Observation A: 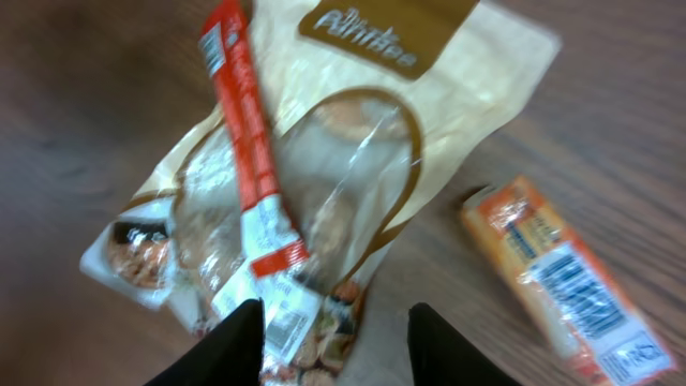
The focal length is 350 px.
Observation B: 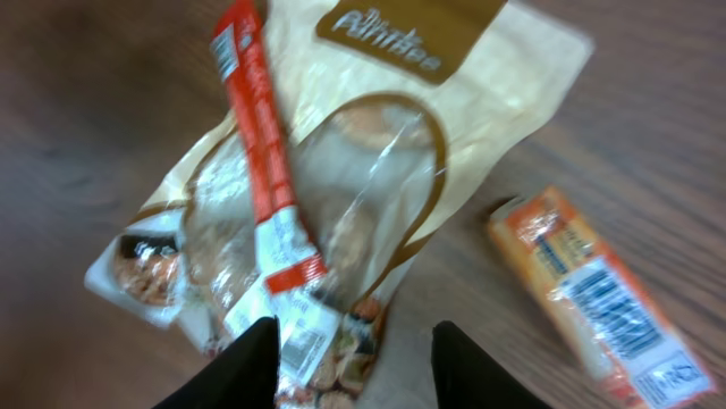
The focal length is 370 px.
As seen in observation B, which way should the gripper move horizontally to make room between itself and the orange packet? left
